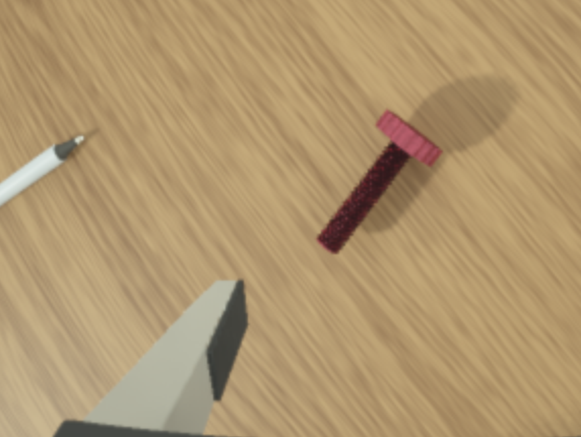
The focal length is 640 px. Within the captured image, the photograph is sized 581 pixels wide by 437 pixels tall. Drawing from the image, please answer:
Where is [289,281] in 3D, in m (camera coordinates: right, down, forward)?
(-0.001, 0.029, 0.294)

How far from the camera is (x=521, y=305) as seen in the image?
25.3 centimetres

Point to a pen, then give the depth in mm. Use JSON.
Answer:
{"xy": [25, 177], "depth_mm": 345}

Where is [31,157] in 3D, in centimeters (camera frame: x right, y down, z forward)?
(-15.2, -3.3, 35.6)

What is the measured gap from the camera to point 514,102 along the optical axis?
251 millimetres

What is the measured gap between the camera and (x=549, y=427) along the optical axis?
0.820 ft

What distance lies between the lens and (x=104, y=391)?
0.341 meters

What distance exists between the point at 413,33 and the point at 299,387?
168mm

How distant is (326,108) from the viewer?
284mm

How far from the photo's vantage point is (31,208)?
0.357 m

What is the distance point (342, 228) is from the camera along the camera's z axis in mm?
263

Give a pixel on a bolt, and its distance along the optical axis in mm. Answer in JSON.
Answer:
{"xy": [378, 177], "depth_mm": 256}

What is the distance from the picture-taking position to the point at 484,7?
0.254 meters

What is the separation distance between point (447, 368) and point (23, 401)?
260 mm
